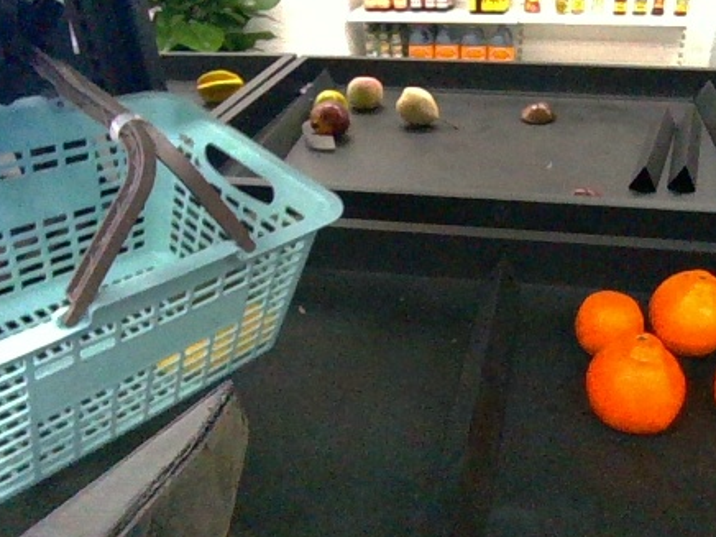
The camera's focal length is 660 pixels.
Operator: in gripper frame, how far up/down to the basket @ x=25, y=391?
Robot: 8.1 inches down
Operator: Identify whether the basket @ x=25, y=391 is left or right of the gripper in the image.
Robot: Left
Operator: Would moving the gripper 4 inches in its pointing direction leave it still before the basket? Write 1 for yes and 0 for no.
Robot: 1
